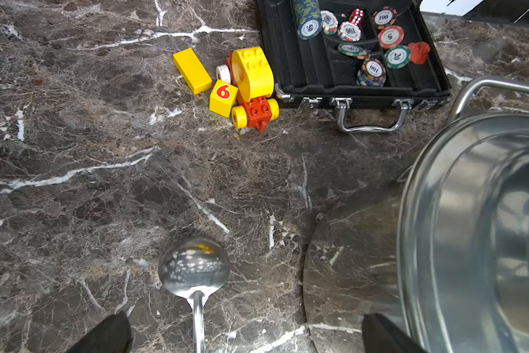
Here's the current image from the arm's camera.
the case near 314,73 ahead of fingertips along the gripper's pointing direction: 339 millimetres
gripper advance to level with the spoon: 118 millimetres
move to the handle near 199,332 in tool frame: left by 43 millimetres; down by 130 millimetres; forward by 84 millimetres
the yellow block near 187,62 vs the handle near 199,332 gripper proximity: the handle
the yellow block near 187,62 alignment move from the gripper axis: left by 80 millimetres; up by 81 millimetres
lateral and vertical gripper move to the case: right by 105 millimetres; up by 67 millimetres
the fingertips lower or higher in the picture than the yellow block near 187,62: lower
